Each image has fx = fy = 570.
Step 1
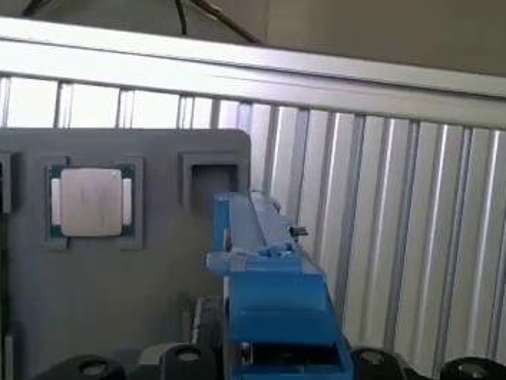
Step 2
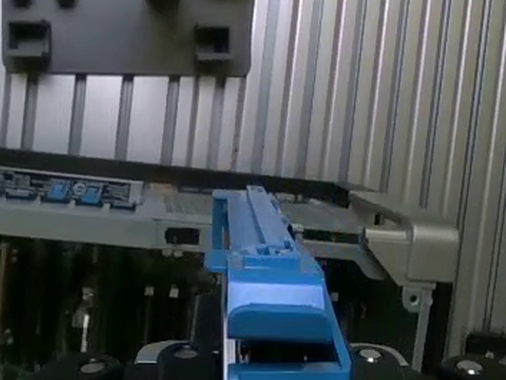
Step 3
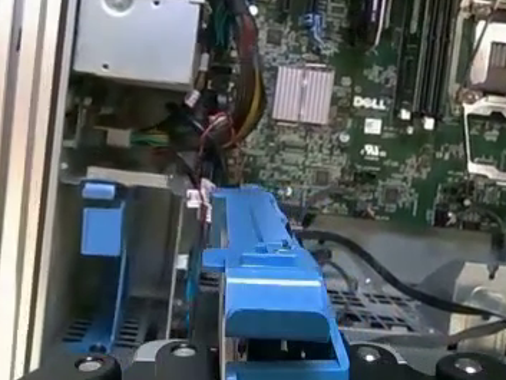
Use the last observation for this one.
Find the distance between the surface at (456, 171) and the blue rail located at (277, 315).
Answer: Approximately 0.398 m.
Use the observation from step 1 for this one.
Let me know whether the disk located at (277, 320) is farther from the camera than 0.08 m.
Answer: Yes.
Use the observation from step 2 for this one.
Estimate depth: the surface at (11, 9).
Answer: Approximately 0.431 m.
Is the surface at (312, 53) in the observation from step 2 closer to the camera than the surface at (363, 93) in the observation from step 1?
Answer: No.
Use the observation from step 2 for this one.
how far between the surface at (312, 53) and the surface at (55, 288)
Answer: Approximately 0.296 m.
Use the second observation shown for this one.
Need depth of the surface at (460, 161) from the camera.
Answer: Approximately 0.538 m.
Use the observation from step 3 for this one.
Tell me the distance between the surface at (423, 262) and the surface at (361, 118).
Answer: Approximately 0.135 m.
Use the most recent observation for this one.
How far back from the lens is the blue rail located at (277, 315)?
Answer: Approximately 0.116 m.
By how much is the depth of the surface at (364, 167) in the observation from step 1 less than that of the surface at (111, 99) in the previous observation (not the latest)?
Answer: 0.066 m.
